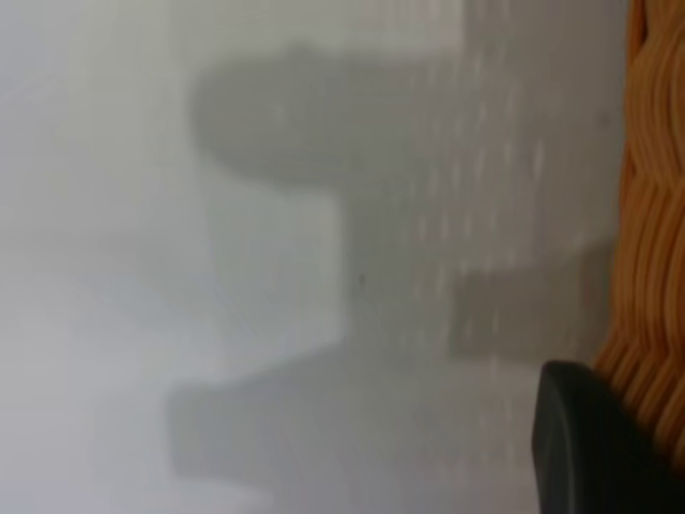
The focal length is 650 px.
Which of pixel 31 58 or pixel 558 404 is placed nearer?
pixel 558 404

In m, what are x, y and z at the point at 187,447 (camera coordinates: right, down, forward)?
(-0.042, 0.047, 0.169)

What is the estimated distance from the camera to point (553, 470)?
113 mm

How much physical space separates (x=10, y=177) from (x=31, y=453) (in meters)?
0.070

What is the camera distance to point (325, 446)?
16.8 centimetres

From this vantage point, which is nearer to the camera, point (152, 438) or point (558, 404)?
point (558, 404)

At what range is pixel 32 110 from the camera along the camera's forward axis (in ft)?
0.513

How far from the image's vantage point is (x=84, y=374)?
0.167 m

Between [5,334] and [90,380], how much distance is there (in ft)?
0.076

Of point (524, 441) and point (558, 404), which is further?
point (524, 441)

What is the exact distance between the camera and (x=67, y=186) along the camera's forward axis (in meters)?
0.160

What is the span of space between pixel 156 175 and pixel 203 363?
0.158 feet

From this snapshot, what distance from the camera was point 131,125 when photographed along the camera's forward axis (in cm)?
15.6

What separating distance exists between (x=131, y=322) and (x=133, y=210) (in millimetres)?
28

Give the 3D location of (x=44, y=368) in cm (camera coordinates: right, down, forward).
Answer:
(-7.6, 2.6, 16.5)

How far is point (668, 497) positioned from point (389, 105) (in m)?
0.101

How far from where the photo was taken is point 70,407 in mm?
166

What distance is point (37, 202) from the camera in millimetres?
159

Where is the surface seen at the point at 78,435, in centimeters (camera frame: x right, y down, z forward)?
(-6.9, 4.3, 16.7)

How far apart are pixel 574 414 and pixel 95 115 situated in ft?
0.405

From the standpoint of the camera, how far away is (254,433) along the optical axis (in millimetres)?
168
